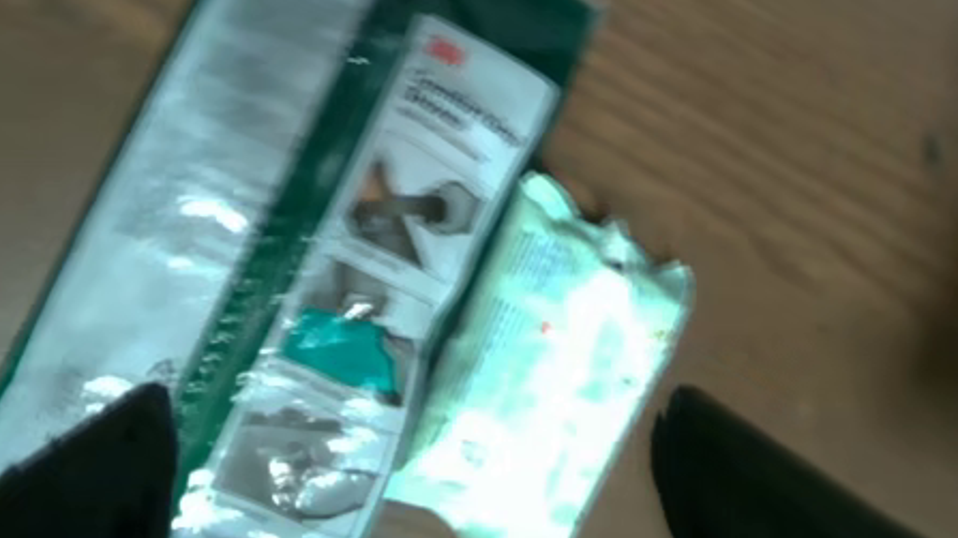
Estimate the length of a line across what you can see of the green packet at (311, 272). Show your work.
Actual span ≈ 12.8 cm
Endpoints: (109, 165), (437, 339)
Span in the image = √((437 - 109)² + (339 - 165)²) = 371 px
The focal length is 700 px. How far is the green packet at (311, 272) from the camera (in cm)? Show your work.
Depth = focal length · actual span / span in the image = 700 · 12.8 / 371 = 24.2 cm
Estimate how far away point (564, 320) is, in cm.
25.5
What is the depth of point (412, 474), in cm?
25.2
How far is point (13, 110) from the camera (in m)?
0.232
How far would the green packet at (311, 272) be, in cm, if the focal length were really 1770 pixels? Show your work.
Depth = focal length · actual span / span in the image = 1770 · 12.8 / 371 = 61.1 cm
